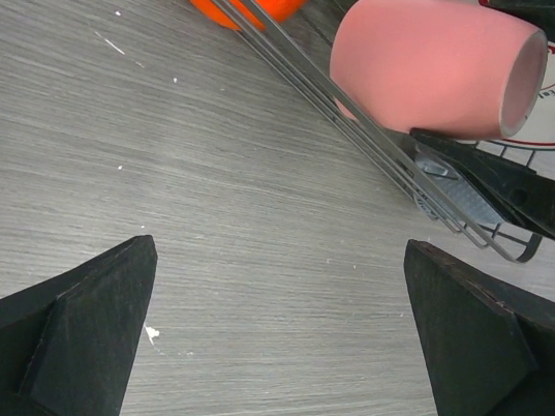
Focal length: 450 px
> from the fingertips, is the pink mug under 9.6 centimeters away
No.
